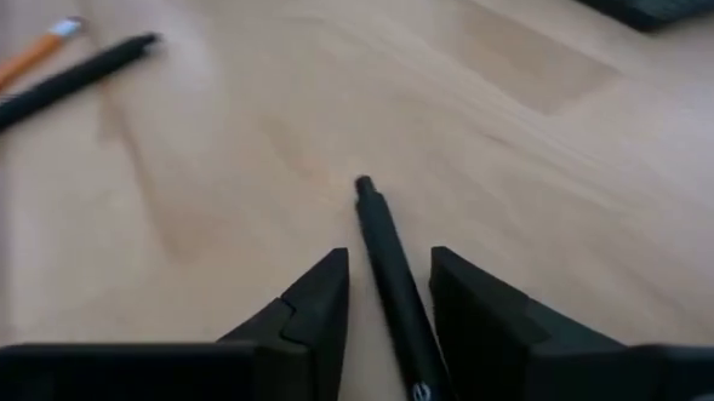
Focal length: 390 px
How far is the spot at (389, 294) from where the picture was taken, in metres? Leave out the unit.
0.103
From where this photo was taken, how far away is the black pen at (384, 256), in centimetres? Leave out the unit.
10.9
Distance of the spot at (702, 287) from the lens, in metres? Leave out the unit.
0.102
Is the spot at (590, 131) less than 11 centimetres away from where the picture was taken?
no
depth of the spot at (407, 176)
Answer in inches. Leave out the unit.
5.3
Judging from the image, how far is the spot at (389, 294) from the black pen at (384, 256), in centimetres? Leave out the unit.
1.1
